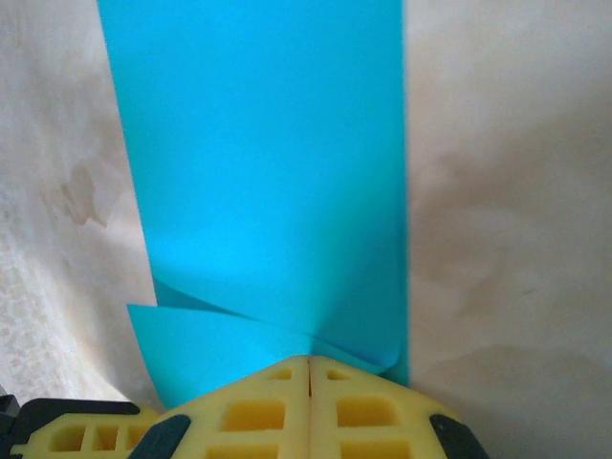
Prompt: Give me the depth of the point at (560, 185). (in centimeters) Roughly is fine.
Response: 5

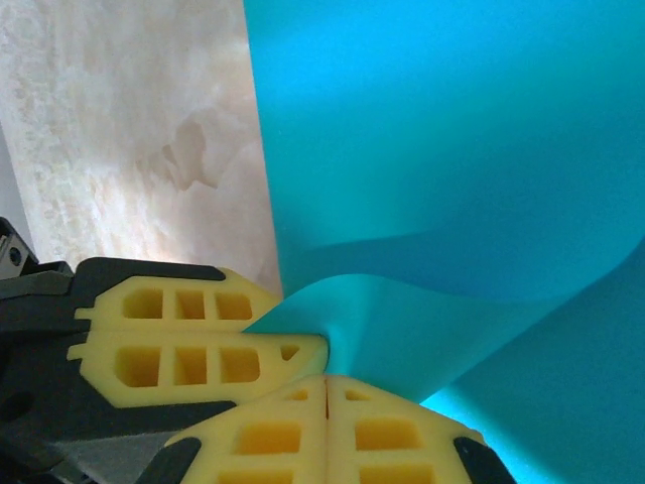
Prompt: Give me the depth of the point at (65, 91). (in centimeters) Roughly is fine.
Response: 27

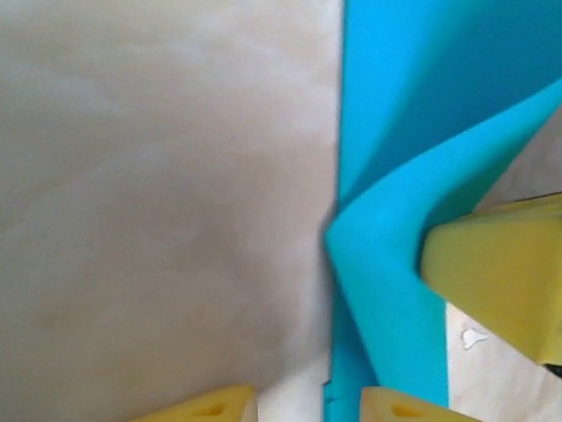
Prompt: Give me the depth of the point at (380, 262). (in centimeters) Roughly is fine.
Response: 11

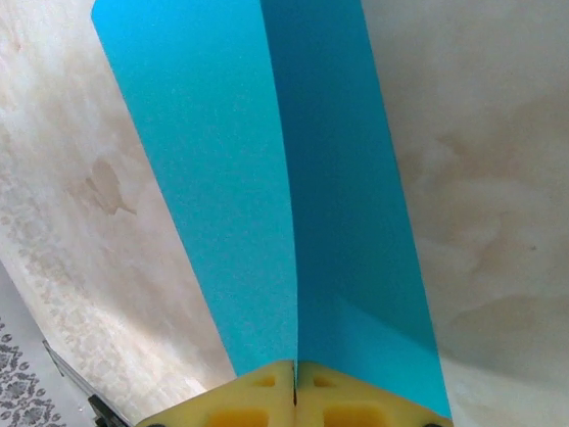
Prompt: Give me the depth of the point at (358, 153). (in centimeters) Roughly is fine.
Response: 8

